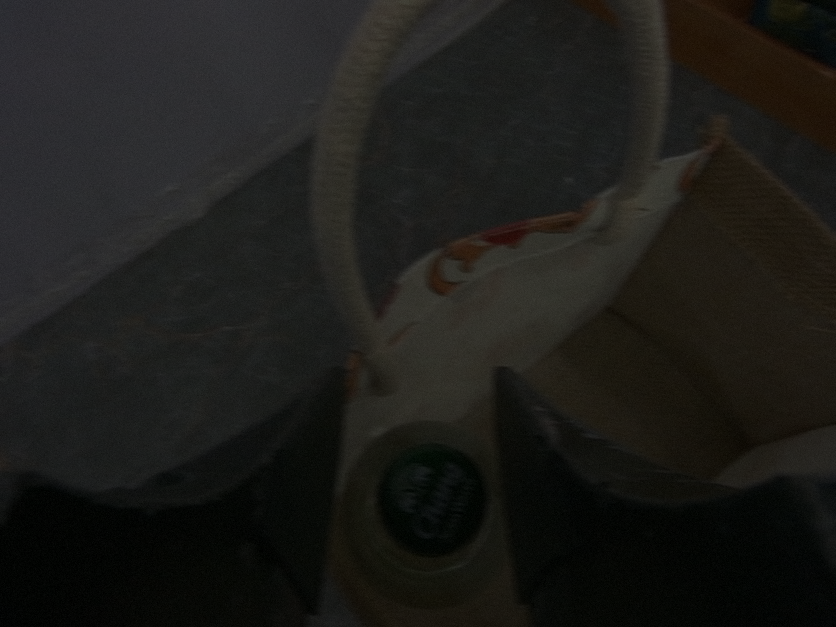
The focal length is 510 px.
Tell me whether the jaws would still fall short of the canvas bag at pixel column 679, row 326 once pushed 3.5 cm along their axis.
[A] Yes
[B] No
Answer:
[A] Yes
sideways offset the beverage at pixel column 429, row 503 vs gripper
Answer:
0.3 cm right
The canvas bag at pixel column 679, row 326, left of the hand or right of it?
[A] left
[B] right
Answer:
[B] right
